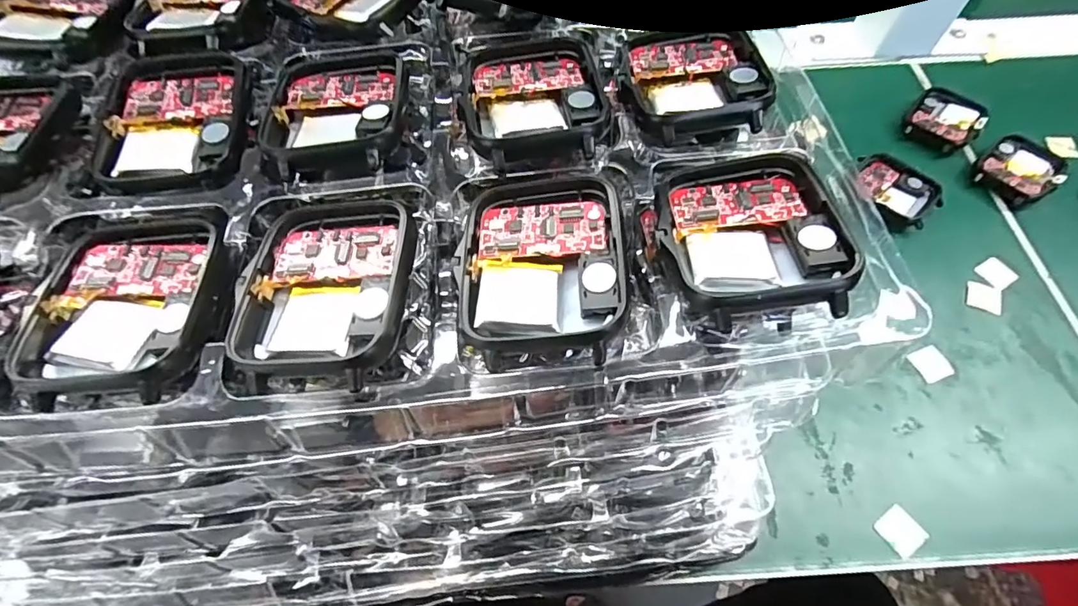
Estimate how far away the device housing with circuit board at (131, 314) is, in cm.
11.8
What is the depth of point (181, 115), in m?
0.139
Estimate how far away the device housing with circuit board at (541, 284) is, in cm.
11.8
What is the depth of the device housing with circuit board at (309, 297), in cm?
11.7
